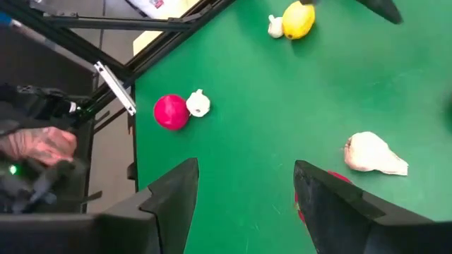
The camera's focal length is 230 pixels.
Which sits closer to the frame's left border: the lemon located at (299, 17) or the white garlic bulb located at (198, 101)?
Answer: the white garlic bulb
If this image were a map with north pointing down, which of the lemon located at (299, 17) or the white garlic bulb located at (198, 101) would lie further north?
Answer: the white garlic bulb
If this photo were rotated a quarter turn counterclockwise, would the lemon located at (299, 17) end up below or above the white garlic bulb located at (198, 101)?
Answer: above
